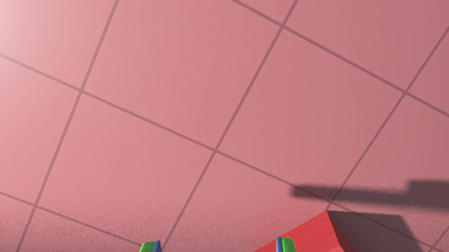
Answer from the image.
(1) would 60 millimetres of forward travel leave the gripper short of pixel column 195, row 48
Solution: no
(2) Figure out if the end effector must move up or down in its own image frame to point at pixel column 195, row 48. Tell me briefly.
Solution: Up from the camera's view.
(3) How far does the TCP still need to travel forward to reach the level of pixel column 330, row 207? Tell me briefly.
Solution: 40 millimetres.
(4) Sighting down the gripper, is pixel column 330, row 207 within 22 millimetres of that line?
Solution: no
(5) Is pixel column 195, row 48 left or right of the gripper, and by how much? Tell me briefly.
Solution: From here, 8 millimetres left.
